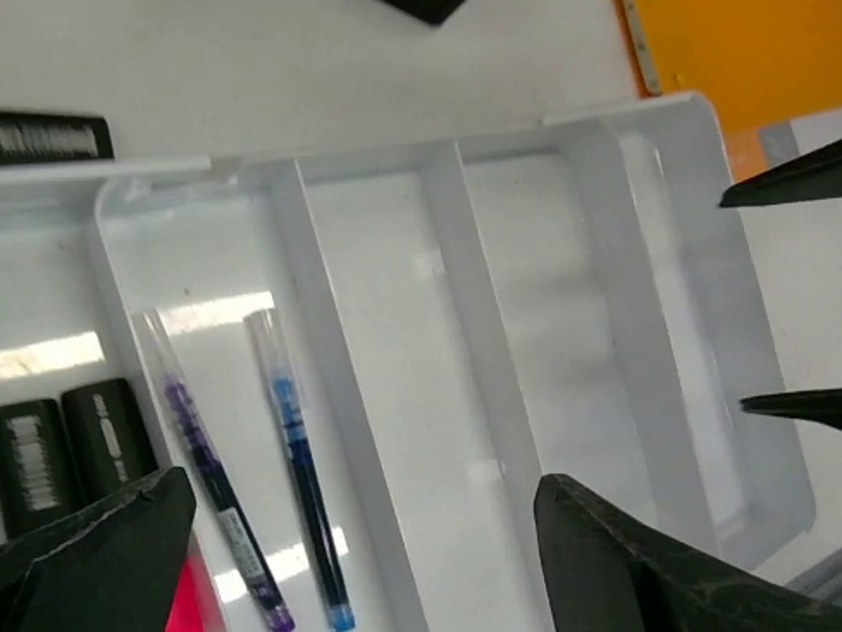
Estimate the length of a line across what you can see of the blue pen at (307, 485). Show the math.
Physical size: about 14.3 cm
Edge pixels: (260, 311), (347, 630)
Size in pixels = sqrt((347 - 260)^2 + (630 - 311)^2) = 331 px
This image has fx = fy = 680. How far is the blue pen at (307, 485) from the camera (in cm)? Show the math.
Depth = focal length * physical size / size in pixels = 680 * 14.3 / 331 = 29.4 cm
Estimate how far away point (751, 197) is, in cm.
26.3
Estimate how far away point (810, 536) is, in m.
0.473
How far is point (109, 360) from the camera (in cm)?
26.1
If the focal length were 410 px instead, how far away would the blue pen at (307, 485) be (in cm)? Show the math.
Depth = focal length * physical size / size in pixels = 410 * 14.3 / 331 = 17.7 cm
